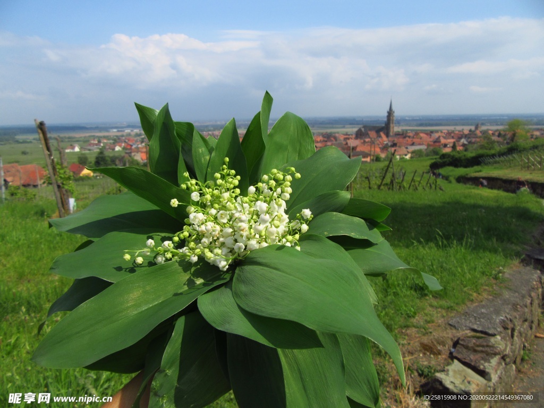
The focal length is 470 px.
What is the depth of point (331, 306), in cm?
33.4
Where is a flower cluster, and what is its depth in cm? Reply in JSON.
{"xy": [232, 220], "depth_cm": 38.7}
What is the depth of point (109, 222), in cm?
42.1
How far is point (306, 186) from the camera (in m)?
0.431
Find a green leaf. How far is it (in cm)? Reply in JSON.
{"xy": [126, 313], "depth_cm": 36.1}
